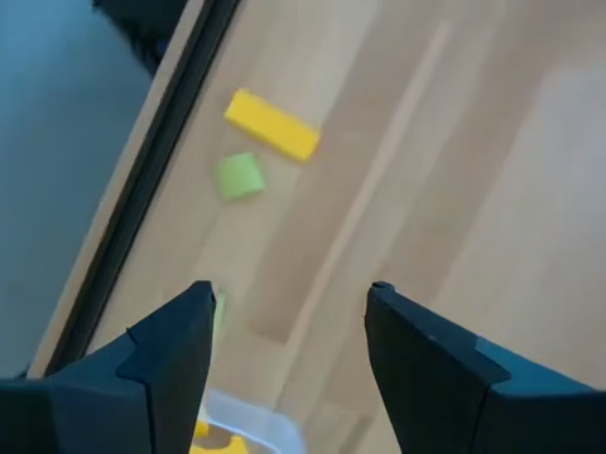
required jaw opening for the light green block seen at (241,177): 3.5 cm
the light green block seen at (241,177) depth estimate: 31.9 cm
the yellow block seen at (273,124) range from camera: 31.3 cm
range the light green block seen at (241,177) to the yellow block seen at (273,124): 4.7 cm
